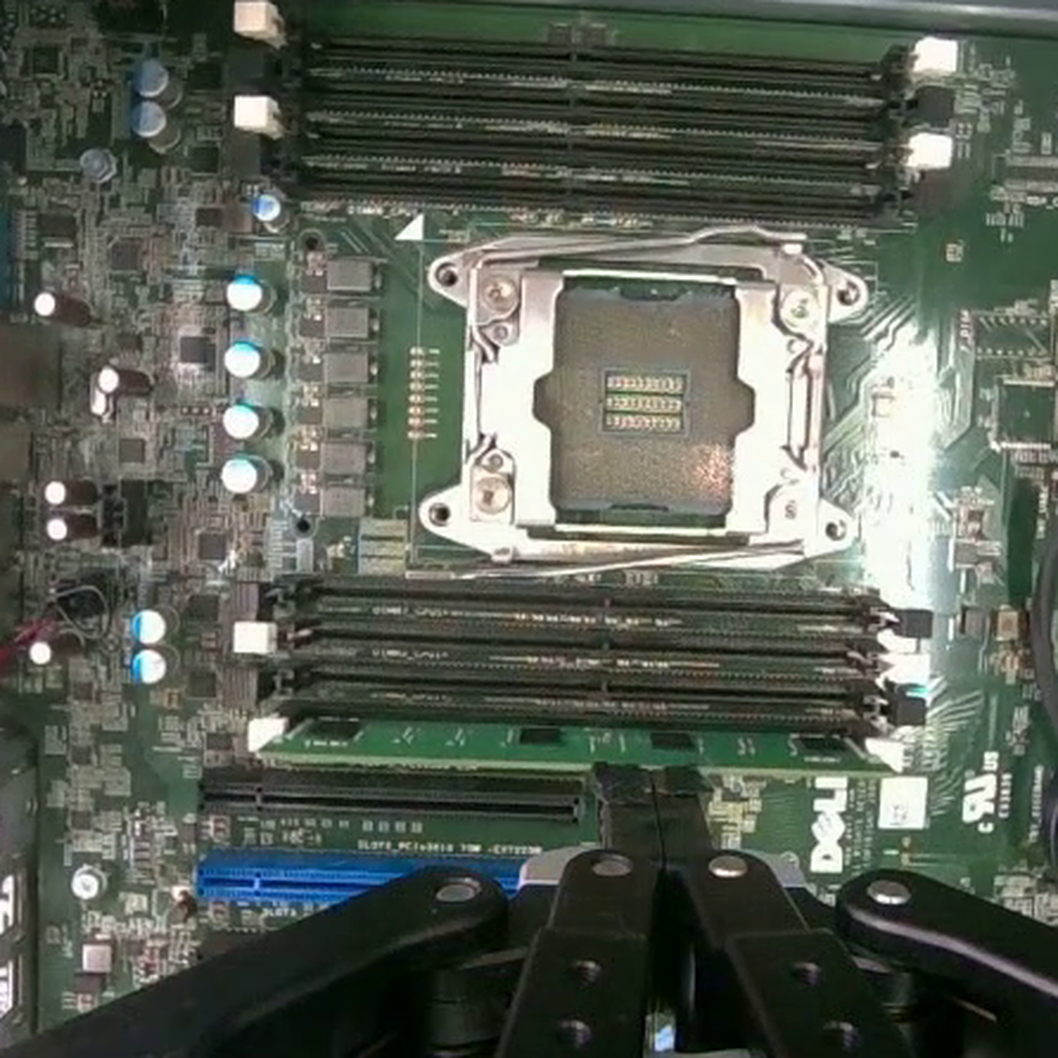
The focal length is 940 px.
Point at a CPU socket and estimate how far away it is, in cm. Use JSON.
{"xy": [644, 404], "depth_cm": 22.0}
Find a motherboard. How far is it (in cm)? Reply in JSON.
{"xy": [537, 402], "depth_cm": 21.8}
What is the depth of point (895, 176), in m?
0.210
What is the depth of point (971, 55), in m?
0.221
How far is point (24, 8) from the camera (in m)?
0.215
